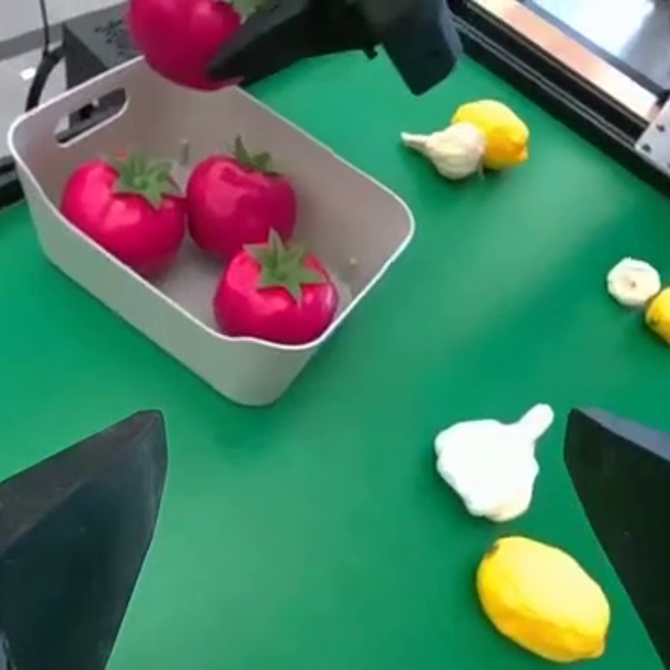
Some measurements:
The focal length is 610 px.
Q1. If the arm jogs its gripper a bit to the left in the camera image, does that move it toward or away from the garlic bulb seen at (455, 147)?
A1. away from

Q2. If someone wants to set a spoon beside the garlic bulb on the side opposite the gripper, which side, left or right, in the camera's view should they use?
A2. right

